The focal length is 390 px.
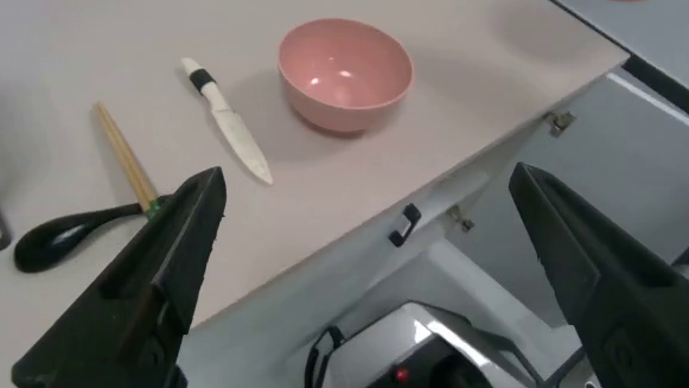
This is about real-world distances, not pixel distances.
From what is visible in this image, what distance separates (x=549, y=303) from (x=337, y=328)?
58.8 centimetres

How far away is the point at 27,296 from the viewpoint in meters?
0.305

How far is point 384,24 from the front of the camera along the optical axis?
2.036 feet

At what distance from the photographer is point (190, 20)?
54.2cm

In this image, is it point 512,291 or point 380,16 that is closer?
point 380,16

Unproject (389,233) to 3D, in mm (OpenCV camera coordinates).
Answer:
(67, 60, 591)

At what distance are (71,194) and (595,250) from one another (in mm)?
417

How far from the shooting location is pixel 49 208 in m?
0.351

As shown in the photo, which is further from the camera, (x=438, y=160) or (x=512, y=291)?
(x=512, y=291)

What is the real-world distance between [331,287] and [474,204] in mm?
556

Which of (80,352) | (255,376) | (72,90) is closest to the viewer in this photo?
(80,352)

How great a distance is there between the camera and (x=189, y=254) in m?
0.097

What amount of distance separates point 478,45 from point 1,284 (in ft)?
2.195

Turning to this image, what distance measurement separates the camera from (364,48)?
477 millimetres

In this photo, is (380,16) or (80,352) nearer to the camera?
(80,352)

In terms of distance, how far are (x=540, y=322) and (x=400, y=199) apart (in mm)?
1067

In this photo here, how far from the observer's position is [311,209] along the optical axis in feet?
1.294

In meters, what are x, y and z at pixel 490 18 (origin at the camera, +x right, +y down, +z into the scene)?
(0.260, -0.313, 0.699)

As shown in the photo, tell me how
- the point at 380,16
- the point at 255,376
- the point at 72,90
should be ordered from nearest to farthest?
the point at 72,90
the point at 380,16
the point at 255,376

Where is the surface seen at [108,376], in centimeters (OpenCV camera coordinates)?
(-3.9, 3.0, 6.3)

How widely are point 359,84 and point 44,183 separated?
351mm

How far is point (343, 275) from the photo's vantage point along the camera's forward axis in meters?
0.625

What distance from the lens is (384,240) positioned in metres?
0.615
